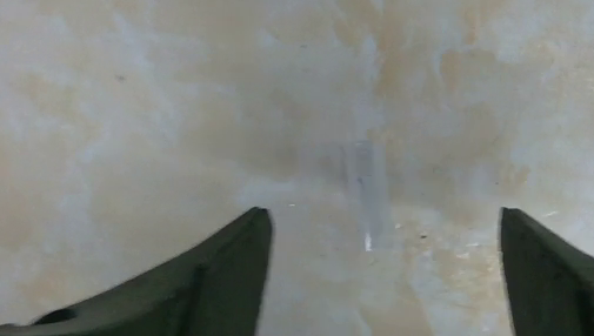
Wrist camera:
### distance camera point <172, 81>
(1) 34.8 cm
(2) 11.3 cm
(3) 19.9 cm
(3) 19.9 cm

### distance camera point <227, 166>
(1) 20.2 cm
(2) 28.9 cm
(3) 14.1 cm
(1) 20.2 cm

### Nearer to camera: point <31, 281>, or point <459, 233>?
(1) point <459, 233>
(2) point <31, 281>
(1) point <459, 233>

### Depth of point <60, 203> minus depth of point <448, 138>?
(1) 8.3 cm
(2) 2.3 cm
(3) 3.6 cm
(4) 5.5 cm
(4) 5.5 cm

